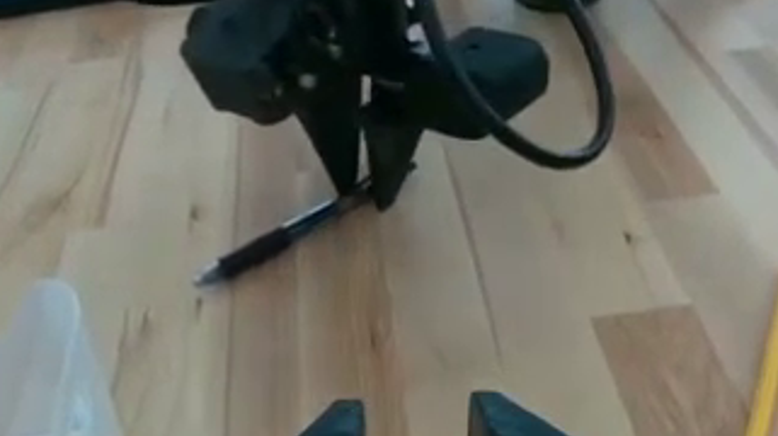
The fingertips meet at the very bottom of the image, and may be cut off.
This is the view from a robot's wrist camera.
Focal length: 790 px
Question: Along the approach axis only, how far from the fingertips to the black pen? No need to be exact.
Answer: 0.30 meters

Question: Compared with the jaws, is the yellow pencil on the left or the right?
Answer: Right

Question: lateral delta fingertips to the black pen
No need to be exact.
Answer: 0.05 meters left

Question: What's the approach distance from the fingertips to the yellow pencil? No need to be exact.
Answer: 0.19 meters

